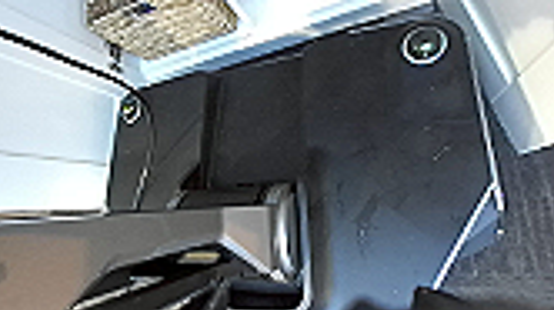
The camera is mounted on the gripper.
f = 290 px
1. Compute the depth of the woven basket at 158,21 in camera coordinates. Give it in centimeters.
About 68.4 cm.
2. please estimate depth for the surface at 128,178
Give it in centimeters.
It's roughly 57.1 cm from the lens.
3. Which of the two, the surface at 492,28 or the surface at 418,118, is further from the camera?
The surface at 492,28 is further.
